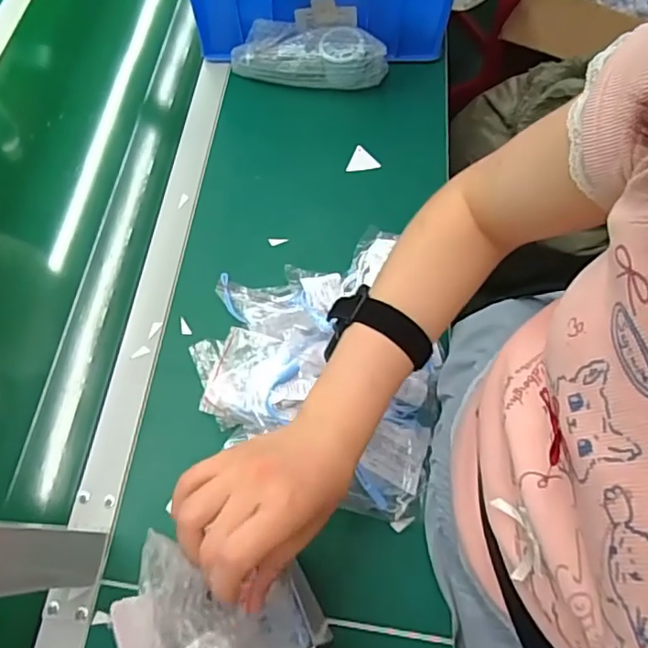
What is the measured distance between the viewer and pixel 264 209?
2.159ft

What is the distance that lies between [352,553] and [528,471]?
0.798 ft

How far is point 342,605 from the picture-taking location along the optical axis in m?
0.522

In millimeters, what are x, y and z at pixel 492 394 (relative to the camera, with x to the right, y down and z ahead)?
(109, 41, 391)

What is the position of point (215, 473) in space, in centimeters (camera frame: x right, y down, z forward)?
(-6.6, 8.5, 35.2)

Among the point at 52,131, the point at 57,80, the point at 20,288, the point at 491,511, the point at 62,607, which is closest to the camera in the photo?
the point at 491,511

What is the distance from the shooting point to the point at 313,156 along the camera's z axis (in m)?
0.667

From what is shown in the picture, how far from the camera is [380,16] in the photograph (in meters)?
0.645

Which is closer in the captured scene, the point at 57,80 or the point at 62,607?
the point at 62,607

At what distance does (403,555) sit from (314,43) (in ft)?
1.856

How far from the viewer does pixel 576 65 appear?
102.4 cm

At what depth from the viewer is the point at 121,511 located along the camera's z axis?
0.542m

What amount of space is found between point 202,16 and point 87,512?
578 millimetres

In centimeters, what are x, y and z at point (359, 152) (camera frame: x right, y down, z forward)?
(4.2, -21.6, 67.0)

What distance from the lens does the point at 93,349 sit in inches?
23.41

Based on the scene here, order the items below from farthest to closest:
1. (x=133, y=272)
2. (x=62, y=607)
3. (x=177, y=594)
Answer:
1. (x=133, y=272)
2. (x=62, y=607)
3. (x=177, y=594)

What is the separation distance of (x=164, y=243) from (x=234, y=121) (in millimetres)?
175

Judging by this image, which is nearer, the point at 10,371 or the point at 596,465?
the point at 596,465

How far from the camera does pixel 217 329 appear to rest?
60.2cm

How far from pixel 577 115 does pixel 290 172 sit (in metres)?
0.430

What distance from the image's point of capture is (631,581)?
0.242 metres

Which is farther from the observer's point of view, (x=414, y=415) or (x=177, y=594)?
(x=414, y=415)

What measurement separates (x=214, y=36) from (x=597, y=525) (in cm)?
68.0
